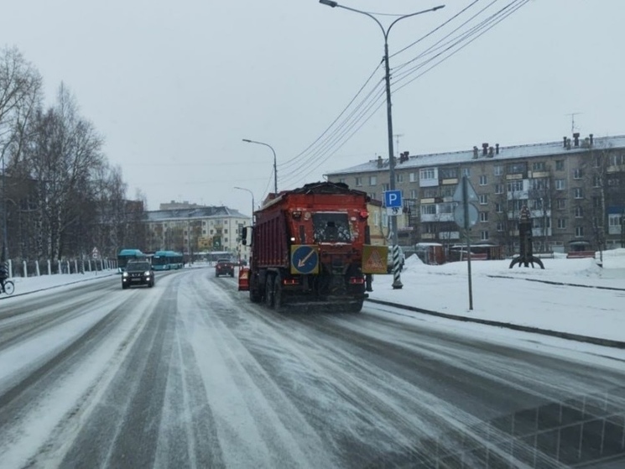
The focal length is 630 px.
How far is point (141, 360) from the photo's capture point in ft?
32.8

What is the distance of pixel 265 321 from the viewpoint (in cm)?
1578

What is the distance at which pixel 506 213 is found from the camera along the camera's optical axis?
7326cm

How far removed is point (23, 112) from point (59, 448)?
5266cm

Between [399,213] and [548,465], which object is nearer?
[548,465]

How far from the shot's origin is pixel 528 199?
253ft

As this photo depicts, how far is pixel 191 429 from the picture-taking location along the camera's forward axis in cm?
596

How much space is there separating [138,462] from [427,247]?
177ft

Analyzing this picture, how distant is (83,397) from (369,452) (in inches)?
154

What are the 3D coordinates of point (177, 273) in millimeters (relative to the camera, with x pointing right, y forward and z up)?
(-15046, 69990, -4395)

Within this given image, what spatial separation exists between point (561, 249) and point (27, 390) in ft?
257

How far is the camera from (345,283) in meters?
17.7

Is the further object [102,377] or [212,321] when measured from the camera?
[212,321]

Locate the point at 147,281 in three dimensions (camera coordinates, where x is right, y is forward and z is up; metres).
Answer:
(-9.70, 36.87, -2.76)

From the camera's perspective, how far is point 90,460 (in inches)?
201

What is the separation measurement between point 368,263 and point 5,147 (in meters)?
39.6

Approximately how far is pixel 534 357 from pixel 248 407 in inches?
197

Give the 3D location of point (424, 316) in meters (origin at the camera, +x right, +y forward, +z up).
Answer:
(2.89, 16.25, -2.13)

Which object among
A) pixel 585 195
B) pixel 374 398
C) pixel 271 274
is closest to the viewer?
pixel 374 398

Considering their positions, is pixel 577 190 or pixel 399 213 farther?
pixel 577 190

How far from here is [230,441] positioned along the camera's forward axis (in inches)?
217

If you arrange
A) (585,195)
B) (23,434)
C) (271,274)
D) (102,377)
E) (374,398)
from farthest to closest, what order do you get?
1. (585,195)
2. (271,274)
3. (102,377)
4. (374,398)
5. (23,434)

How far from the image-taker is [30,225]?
6361 cm
